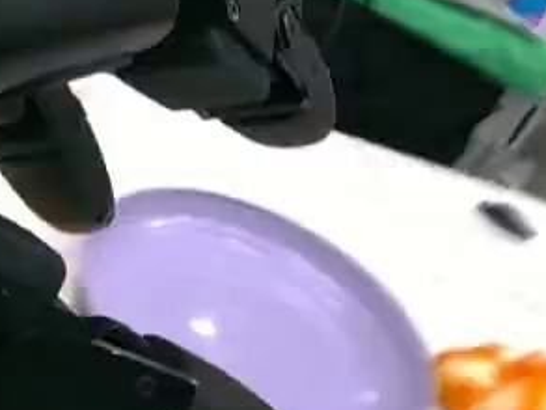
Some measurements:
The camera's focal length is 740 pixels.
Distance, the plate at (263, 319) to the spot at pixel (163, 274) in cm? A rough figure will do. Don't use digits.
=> Six centimetres.
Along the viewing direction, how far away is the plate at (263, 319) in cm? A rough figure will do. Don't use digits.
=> Forty-two centimetres.
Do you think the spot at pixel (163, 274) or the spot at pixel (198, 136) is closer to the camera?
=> The spot at pixel (163, 274).
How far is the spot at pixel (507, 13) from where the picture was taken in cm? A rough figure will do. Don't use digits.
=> One hundred ten centimetres.
